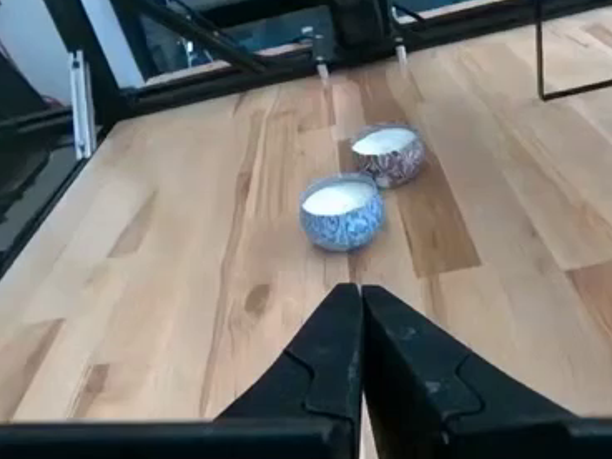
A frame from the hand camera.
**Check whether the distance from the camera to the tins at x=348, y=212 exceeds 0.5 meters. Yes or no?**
No.

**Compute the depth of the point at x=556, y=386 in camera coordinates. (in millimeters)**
Approximately 268 millimeters.

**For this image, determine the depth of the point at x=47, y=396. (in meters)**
Approximately 0.354 meters.

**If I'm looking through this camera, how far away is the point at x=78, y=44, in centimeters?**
Approximately 72.0 centimeters.

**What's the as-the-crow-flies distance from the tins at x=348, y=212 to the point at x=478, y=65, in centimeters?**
Approximately 34.9 centimeters.

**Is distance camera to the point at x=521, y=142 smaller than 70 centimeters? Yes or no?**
Yes.

